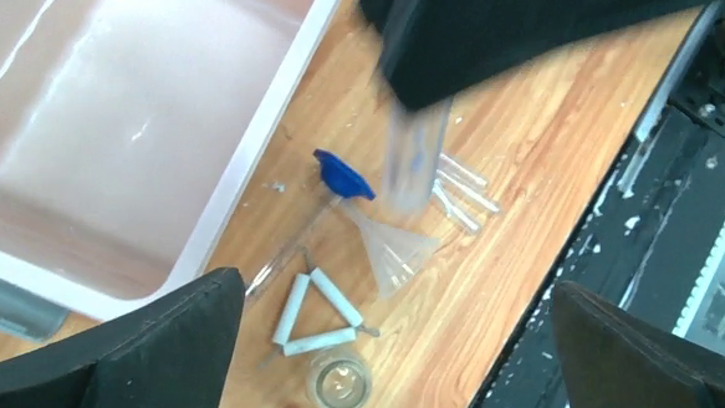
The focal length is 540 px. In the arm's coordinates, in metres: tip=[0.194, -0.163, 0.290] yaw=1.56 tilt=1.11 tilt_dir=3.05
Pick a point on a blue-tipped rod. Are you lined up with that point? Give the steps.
Blue-tipped rod: pixel (338, 177)
Going straight down, the gripper lands at: (336, 322)
Gap right in the image ≈ -0.006 m
Gap up in the image ≈ 0.105 m
Image right, in the arm's axes = (cos(yaw), sin(yaw)) = (cos(1.56), sin(1.56)) = (0.011, 1.000)
Image up, in the arm's axes = (-sin(yaw), cos(yaw)) = (-1.000, 0.011)
Move = gap right × image right + gap up × image up = -0.006 × (0.011, 1.000) + 0.105 × (-1.000, 0.011) = (-0.105, -0.005) m
Target = tip + move = (0.194, -0.163) + (-0.105, -0.005) = (0.089, -0.168) m
Distance to move = √((-0.105)² + (-0.005)²) = 0.105 m
Lined up (within 0.02 m)? 0.105 ≥ 0.02, so no
